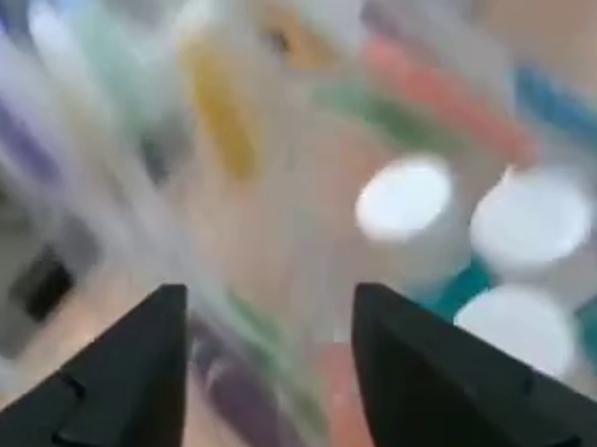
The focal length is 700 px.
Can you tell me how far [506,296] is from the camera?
0.137 metres

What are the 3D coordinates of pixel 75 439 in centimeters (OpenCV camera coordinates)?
(-1.9, 1.9, 5.9)

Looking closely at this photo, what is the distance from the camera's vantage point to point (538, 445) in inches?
2.51

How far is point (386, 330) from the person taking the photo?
9.3 centimetres

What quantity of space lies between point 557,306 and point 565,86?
0.175 meters

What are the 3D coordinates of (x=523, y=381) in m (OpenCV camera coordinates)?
(0.023, 0.016, 0.077)

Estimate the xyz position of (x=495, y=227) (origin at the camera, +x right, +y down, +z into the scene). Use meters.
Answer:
(0.039, 0.001, 0.146)

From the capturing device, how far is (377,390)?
98mm

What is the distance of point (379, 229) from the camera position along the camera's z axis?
0.159 metres

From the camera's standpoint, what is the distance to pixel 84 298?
1.141 feet

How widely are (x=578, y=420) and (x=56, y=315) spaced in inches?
12.64

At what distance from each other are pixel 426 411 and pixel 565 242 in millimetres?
68

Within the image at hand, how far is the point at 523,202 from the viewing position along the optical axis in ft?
0.482

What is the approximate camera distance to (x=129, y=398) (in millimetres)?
68

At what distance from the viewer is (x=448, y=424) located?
0.077m
